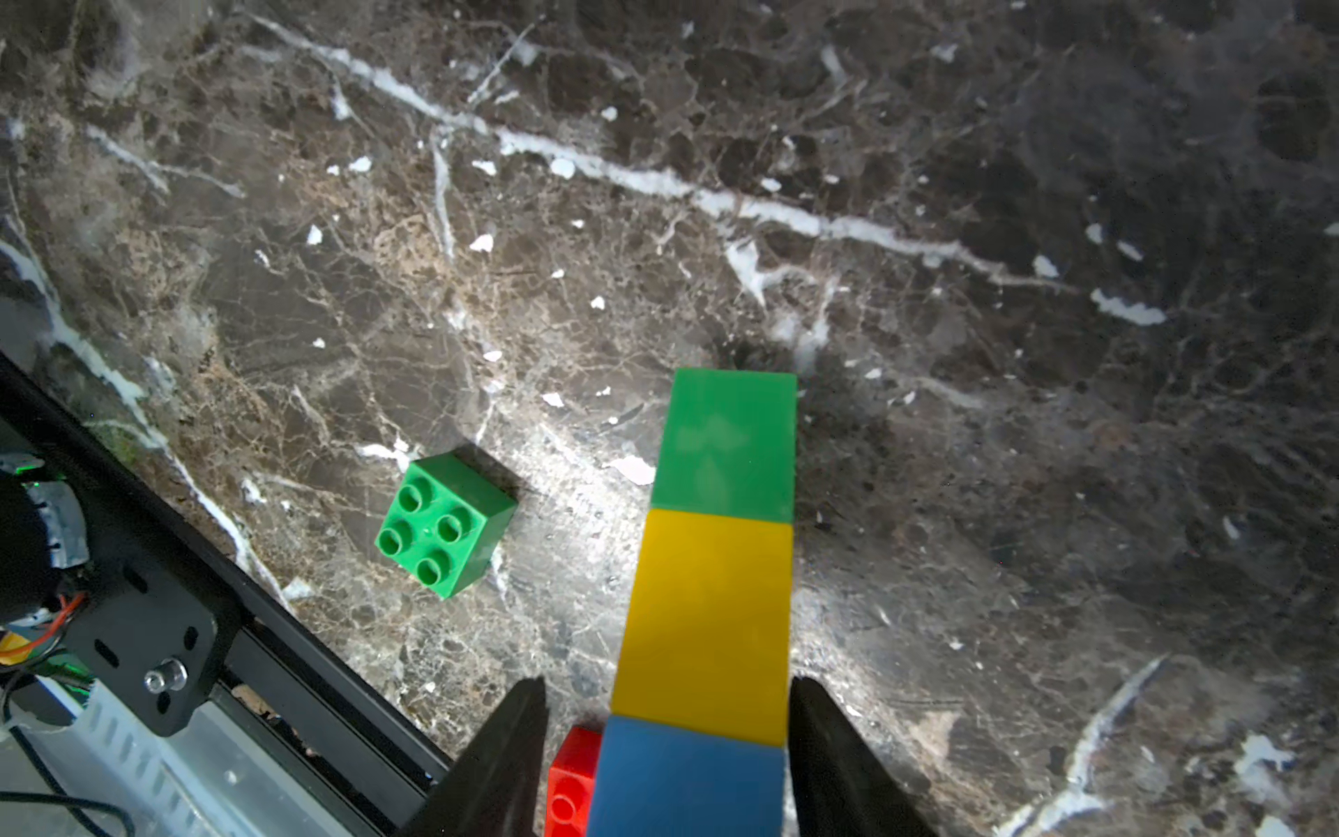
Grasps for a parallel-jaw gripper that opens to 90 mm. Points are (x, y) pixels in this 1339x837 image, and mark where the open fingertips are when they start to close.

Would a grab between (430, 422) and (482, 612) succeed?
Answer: Yes

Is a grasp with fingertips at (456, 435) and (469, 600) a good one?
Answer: Yes

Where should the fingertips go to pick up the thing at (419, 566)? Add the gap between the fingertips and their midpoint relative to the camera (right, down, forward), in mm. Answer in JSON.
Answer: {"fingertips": [[395, 474], [518, 566]], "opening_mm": 55, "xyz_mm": [-73, 29, 166]}

